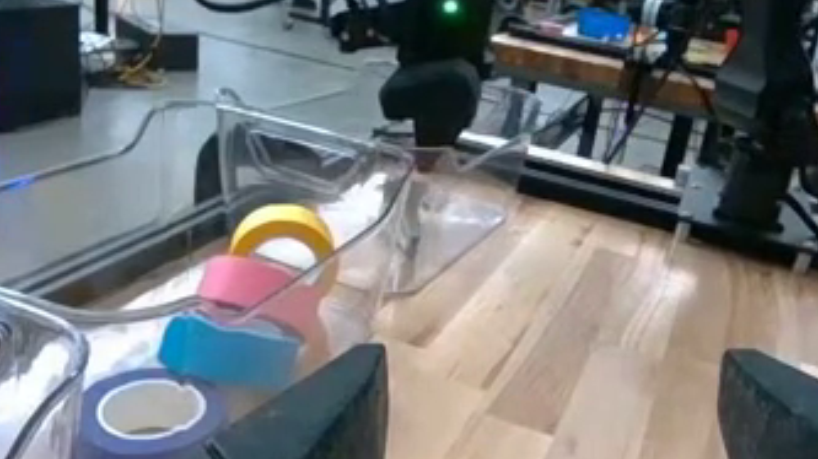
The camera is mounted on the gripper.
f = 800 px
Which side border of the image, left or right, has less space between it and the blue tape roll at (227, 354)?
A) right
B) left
B

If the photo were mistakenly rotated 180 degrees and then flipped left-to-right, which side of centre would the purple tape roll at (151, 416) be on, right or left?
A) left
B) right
A

